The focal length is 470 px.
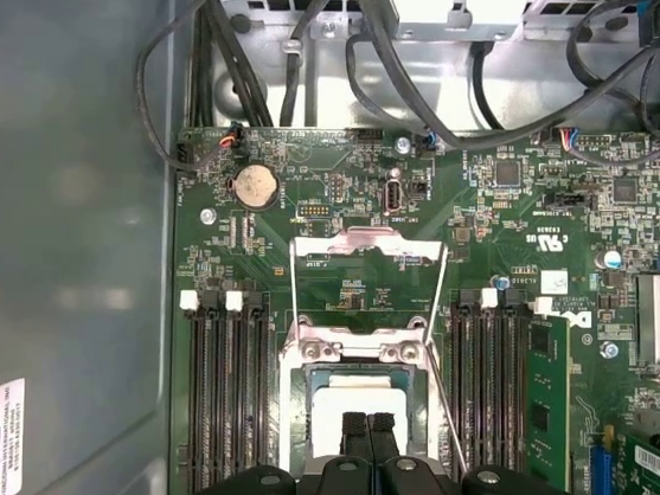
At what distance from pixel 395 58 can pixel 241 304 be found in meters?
0.121

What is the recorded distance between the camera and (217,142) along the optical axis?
0.233 meters

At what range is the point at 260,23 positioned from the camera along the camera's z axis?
0.824ft

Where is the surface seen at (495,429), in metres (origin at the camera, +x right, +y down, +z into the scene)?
(0.079, 0.086, 0.219)

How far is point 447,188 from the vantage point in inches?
9.00

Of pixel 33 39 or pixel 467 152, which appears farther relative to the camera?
pixel 467 152

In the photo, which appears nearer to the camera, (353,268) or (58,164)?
(58,164)

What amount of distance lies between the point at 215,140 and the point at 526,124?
5.95 inches

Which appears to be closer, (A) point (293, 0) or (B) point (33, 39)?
(B) point (33, 39)

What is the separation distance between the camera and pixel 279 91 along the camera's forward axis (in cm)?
25.0

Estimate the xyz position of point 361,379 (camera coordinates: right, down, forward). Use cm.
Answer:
(1.5, 6.1, 21.7)

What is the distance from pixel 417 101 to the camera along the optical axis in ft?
0.606

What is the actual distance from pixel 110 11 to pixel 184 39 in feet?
0.234

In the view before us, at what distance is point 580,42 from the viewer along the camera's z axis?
245mm

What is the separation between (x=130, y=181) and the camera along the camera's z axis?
19.0 cm

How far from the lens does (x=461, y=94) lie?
0.245 meters

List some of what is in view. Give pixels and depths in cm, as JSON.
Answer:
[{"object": "green circuit board", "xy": [357, 187], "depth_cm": 23.0}, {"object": "cpu", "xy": [357, 391], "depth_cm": 21.6}]

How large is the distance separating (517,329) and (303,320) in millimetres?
101
